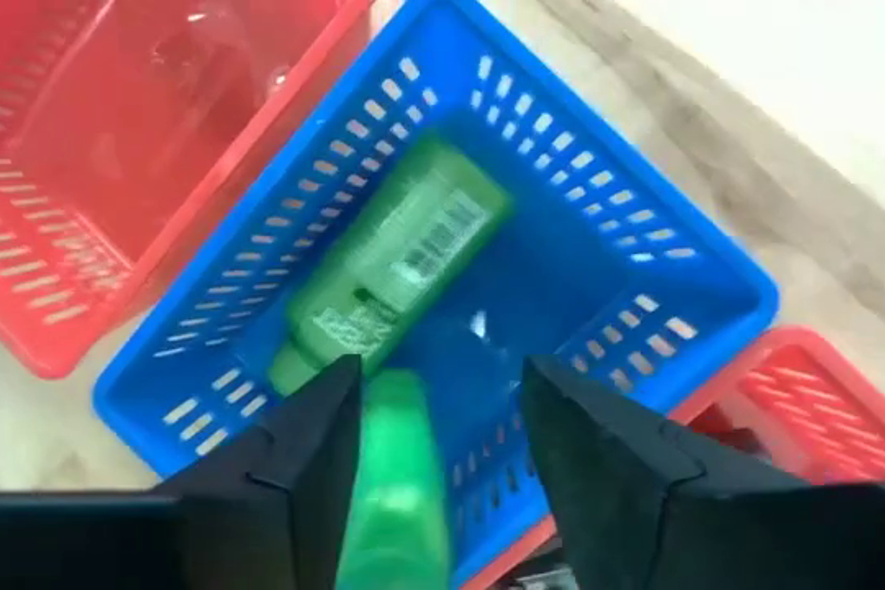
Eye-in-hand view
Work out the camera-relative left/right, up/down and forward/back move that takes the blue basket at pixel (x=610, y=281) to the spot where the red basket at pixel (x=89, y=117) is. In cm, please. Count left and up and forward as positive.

+19.0, +6.4, +2.6

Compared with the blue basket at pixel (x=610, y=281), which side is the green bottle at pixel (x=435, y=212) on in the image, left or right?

left

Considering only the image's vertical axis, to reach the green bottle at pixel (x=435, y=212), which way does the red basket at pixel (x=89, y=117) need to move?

down

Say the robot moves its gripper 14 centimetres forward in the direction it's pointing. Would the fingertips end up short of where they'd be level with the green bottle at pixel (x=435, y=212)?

no

